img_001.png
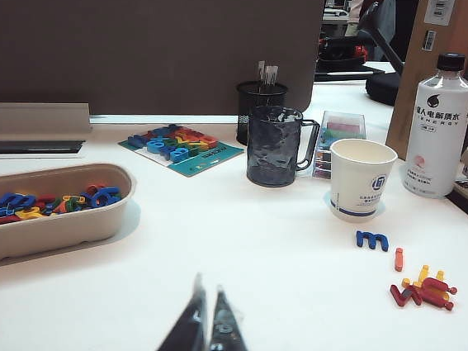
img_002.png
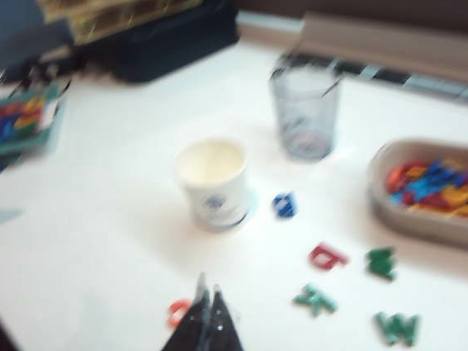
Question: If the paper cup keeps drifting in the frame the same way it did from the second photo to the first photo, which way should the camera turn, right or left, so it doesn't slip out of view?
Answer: right

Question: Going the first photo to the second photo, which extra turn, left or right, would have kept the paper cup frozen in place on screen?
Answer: left

